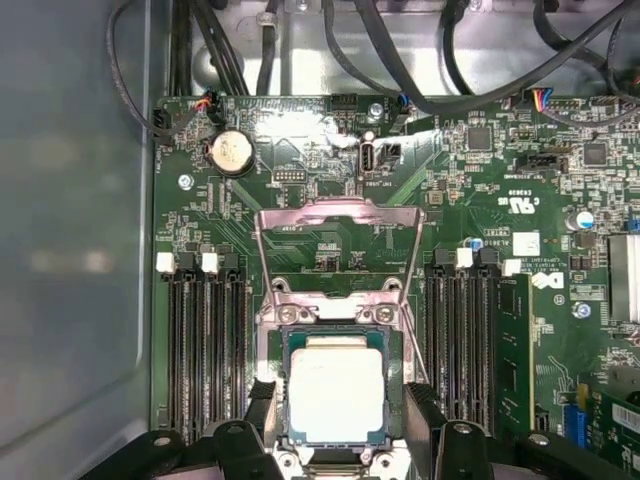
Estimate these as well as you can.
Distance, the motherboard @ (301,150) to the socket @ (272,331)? 90 millimetres.
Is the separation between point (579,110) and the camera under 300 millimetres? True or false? True.
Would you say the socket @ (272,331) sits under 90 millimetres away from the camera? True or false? False.
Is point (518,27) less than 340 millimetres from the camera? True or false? True.
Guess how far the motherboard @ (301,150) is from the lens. 198 millimetres.
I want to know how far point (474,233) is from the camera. 196 millimetres.
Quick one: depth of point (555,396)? 193 millimetres.
